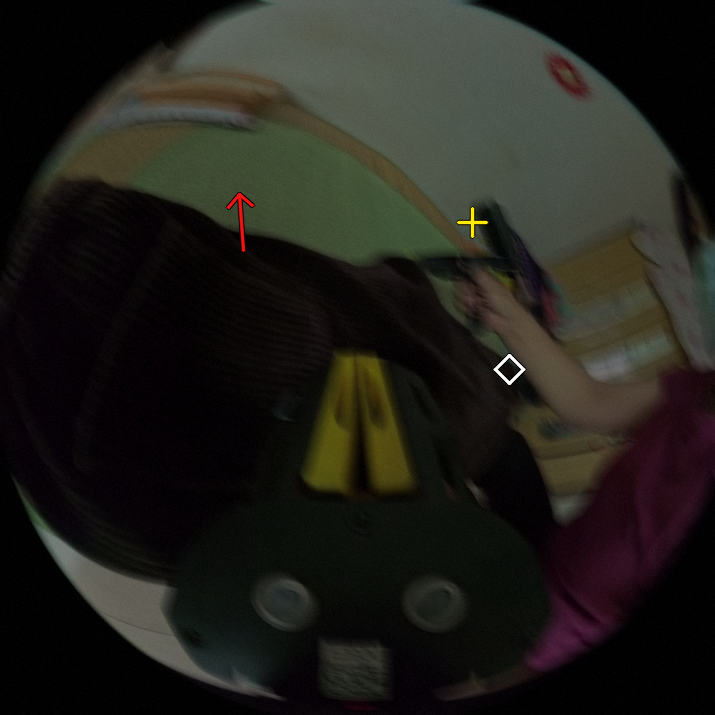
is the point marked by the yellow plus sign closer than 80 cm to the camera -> No
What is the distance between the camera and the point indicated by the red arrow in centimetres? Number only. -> 31.5
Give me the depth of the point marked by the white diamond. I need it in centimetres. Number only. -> 110.4
